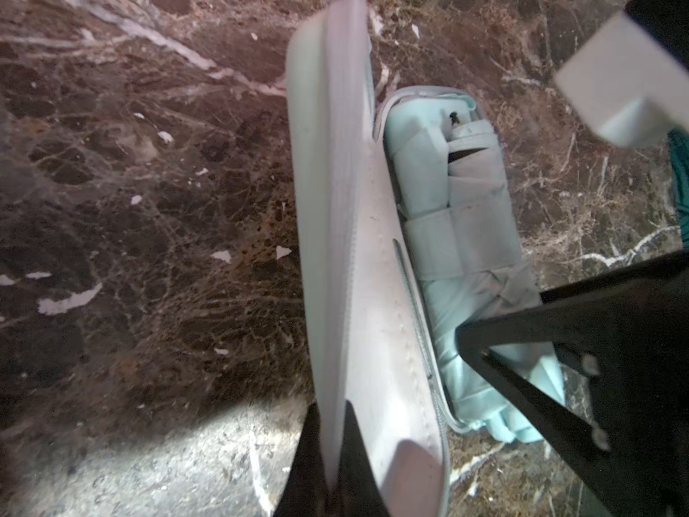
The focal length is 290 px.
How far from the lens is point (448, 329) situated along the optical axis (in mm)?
142

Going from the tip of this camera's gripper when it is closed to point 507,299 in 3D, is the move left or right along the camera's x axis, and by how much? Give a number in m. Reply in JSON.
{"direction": "right", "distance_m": 0.080}

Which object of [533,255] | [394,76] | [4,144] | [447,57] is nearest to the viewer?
[4,144]

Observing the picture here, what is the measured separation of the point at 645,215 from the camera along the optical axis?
323 millimetres

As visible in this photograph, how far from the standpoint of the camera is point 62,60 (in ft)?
0.336

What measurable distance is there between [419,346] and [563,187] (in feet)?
0.699

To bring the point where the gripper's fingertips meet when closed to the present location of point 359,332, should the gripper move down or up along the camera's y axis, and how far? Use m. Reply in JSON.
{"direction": "up", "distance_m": 0.019}

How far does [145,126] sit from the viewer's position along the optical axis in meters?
0.115

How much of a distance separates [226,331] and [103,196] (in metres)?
0.071

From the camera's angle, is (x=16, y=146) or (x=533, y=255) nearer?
(x=16, y=146)

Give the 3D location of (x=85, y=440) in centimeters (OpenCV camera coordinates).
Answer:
(-9.7, 6.4, 10.3)

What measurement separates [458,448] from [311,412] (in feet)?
0.479

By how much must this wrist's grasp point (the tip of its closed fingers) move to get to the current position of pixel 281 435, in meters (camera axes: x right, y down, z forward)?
(-0.023, 0.030, 0.041)

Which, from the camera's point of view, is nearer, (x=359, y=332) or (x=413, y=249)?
(x=359, y=332)

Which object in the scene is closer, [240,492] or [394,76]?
[240,492]

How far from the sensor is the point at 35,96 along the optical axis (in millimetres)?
98

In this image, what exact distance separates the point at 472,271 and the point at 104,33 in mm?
183

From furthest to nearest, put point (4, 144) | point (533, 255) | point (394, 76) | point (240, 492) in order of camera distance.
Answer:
point (533, 255), point (394, 76), point (240, 492), point (4, 144)

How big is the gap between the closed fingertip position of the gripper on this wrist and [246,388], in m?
0.052

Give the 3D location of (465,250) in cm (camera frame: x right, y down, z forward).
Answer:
(5.4, -0.3, 13.6)

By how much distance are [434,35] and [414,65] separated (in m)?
0.030

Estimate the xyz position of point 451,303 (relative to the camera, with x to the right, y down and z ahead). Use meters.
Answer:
(0.049, 0.019, 0.140)

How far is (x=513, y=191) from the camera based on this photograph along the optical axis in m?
0.224

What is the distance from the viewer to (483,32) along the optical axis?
217 mm

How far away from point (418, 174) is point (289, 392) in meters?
0.116

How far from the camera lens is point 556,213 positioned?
24.8cm

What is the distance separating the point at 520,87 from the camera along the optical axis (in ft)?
0.773
